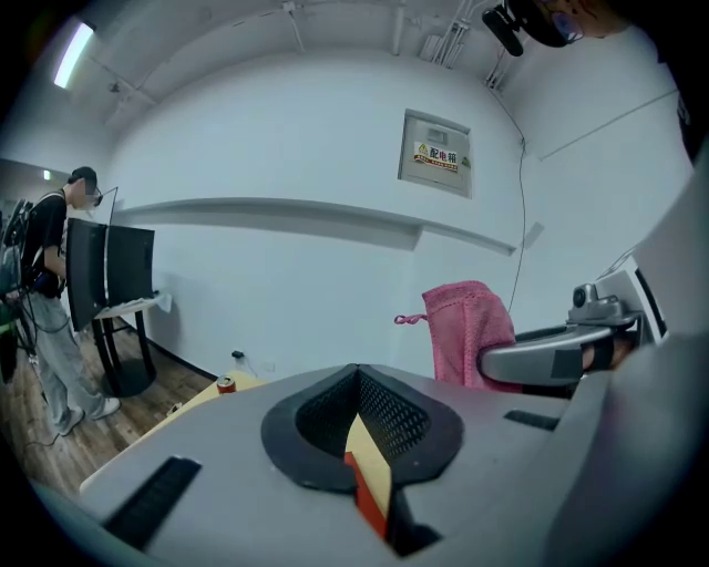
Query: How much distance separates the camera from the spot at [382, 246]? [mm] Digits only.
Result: 1004
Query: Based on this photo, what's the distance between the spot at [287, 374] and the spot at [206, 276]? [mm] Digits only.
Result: 964
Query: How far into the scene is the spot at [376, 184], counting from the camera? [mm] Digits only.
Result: 817
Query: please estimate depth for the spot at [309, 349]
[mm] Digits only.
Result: 1046
